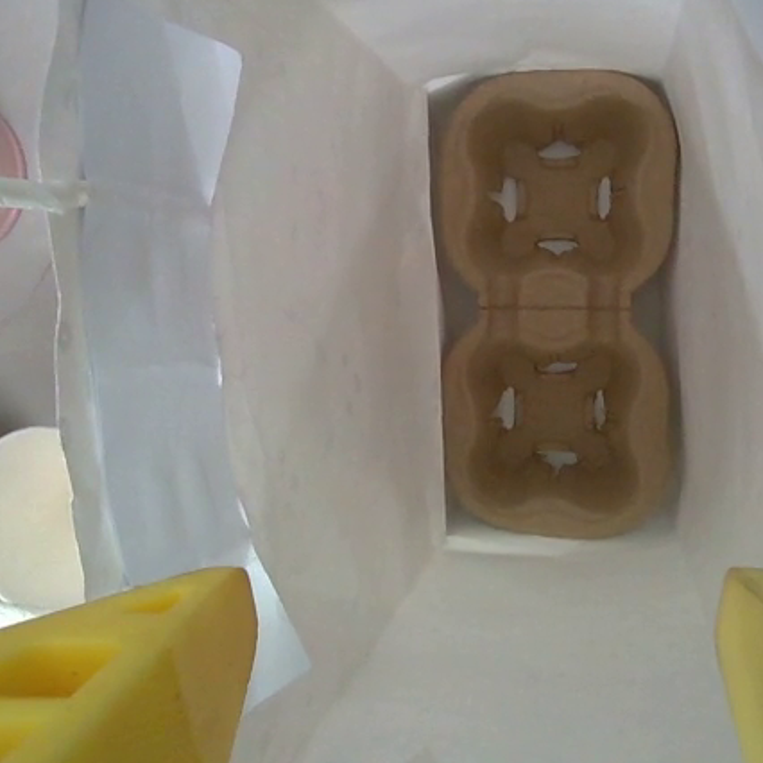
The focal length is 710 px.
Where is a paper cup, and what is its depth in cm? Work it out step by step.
Pixel: (17, 497)
Edges: (8, 436), (28, 605)
Size in pixels = √((28 - 8)² + (605 - 436)²) = 170 px
Actual size ≈ 7.7 cm
Distance = focal length · actual size / size in pixels = 710 · 7.7 / 170 = 32.2 cm
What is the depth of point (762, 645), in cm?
8.1
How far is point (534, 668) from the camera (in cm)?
21.7
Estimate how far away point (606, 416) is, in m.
0.354
